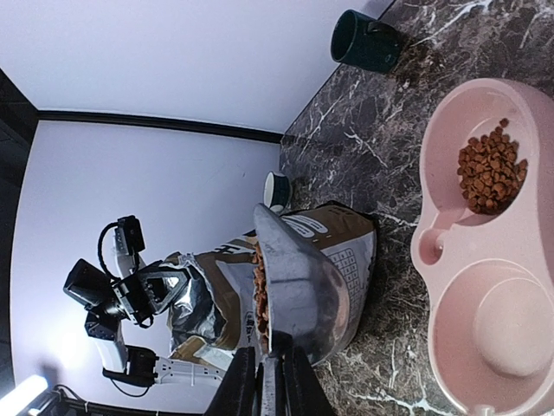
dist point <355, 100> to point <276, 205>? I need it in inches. 15.0 inches
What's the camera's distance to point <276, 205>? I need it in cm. 81.3 centimeters
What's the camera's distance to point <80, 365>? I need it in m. 0.758 meters
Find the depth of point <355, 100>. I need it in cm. 52.0 centimeters
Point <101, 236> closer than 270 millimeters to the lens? No
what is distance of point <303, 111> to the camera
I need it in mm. 808 millimeters
